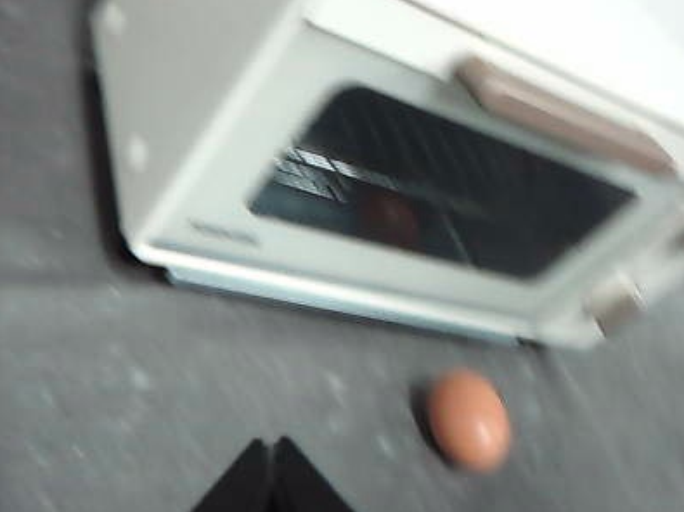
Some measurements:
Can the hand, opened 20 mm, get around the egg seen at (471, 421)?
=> No.
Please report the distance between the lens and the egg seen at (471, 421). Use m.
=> 0.443 m.
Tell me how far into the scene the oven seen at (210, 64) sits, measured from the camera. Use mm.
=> 342 mm.
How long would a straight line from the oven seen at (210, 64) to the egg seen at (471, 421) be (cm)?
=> 24.5 cm.
